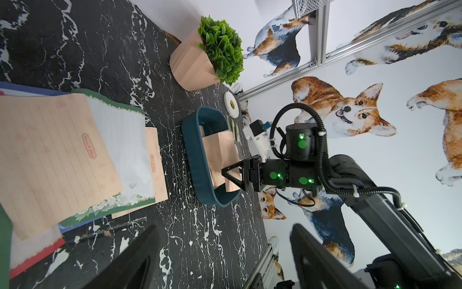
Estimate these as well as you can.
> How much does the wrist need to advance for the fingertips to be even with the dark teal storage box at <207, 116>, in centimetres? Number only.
39.6
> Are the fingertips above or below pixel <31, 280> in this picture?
above
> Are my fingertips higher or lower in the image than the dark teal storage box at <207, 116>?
lower
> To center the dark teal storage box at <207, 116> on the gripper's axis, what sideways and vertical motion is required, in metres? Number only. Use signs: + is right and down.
-0.054, 0.068
